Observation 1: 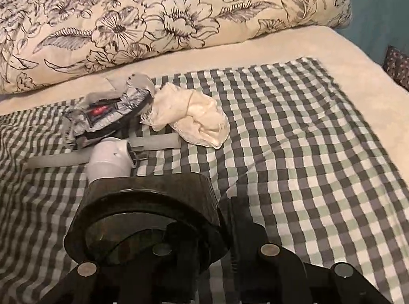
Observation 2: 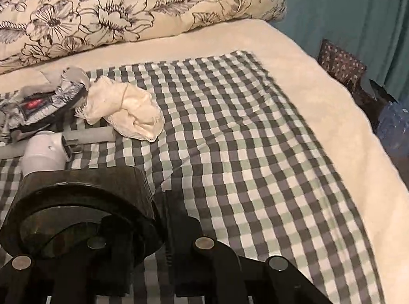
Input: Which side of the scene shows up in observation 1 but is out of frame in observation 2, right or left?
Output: Left
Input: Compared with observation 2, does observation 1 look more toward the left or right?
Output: Left
